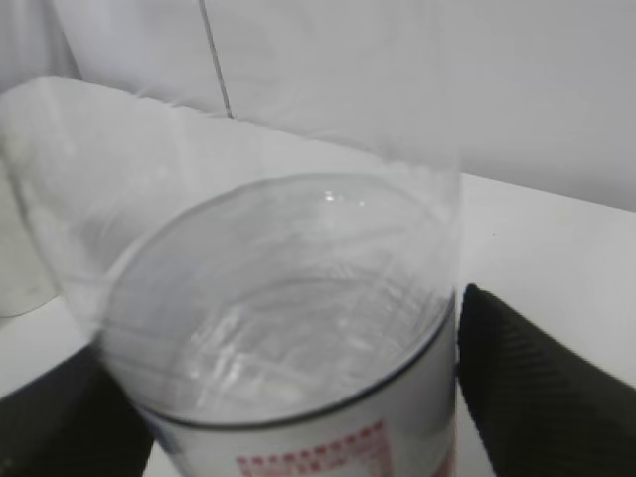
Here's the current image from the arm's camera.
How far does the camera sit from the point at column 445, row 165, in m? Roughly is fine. 0.35 m
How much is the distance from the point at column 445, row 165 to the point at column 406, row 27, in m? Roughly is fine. 0.10 m
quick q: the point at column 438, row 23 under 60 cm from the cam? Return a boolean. True
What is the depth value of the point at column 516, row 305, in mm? 239 mm
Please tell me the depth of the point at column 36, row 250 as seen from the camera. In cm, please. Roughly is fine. 29 cm
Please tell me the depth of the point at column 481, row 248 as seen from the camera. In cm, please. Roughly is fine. 28 cm
